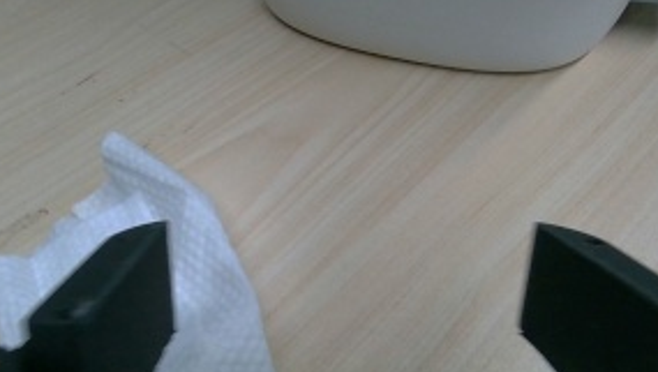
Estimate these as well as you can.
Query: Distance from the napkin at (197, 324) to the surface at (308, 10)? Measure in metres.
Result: About 0.157 m.
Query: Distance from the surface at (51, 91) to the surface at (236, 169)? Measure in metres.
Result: About 0.107 m.
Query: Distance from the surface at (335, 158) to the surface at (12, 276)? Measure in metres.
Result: About 0.126 m.
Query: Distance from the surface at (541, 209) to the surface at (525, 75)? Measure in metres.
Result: About 0.075 m.
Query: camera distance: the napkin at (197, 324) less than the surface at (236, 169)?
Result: Yes.
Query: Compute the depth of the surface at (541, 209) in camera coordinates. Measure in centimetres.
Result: About 19.3 cm.
